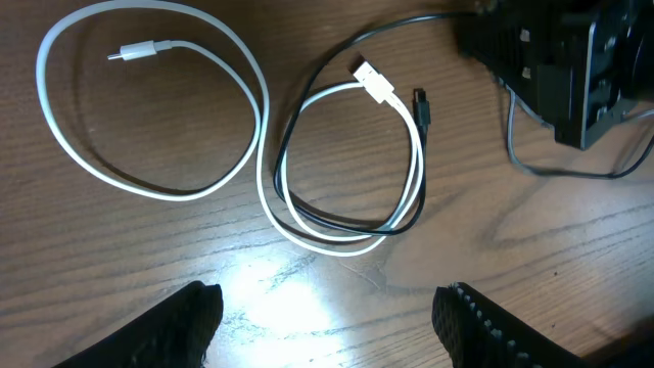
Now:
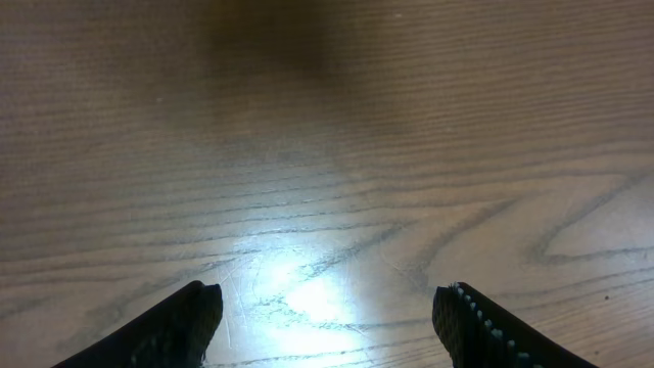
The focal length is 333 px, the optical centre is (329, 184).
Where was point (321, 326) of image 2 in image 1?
[286, 337]
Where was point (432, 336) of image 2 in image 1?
[398, 333]
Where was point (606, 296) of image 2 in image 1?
[555, 273]
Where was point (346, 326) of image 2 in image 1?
[311, 334]
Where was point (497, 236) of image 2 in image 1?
[447, 228]
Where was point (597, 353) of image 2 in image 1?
[553, 326]
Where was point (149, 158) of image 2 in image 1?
[88, 190]
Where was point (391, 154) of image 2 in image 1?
[336, 161]
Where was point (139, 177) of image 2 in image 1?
[79, 210]
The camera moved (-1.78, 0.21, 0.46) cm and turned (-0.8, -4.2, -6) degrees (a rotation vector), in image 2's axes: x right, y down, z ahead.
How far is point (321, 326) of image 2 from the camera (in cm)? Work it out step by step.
In image 1: (286, 337)
Lens distortion: small
Without the rotation = (286, 337) rotated by (0.8, 4.2, 6) degrees = (296, 326)
Parallax in x = 296 - 321 = -25 px
Pixels from centre = 296 - 329 = -33 px
Depth = (focal length · move right - pixels from centre · move ahead) / parallax = (333 · (-1.78) - (-33) · 0.46) / (-25) = (-592.74 - (-15.18)) / (-25) = -577.56 / (-25) = 23.1 cm
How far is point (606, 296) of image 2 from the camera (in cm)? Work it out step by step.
In image 1: (555, 273)
Lens distortion: small
Without the rotation = (555, 273) rotated by (0.8, 4.2, 6) degrees = (580, 298)
Parallax in x = 580 - 606 = -26 px
Pixels from centre = 580 - 329 = 251 px
Depth = (focal length · move right - pixels from centre · move ahead) / parallax = (333 · (-1.78) - 251 · 0.46) / (-26) = (-592.74 - 115.46) / (-26) = -708.2 / (-26) = 27.2 cm
